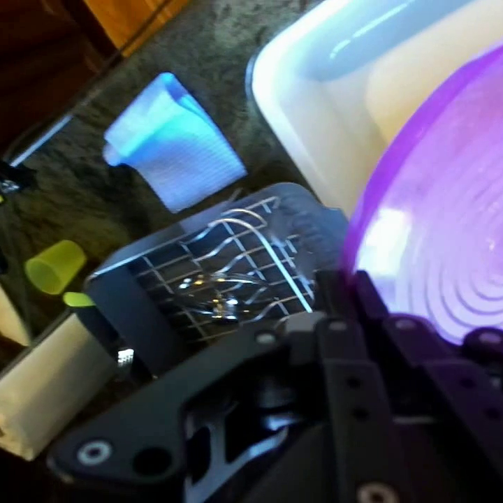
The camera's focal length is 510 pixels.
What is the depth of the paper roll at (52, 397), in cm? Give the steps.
Actual size ~ 14.3 cm
Edges: (15, 360), (73, 418)
Size in the image = sqrt((73 - 15)**2 + (418 - 360)**2) = 82 px
Depth = focal length * actual size / size in the image = 510 * 14.3 / 82 = 88.9 cm
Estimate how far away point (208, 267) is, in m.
0.77
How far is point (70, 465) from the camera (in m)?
0.08
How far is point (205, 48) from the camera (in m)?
0.65
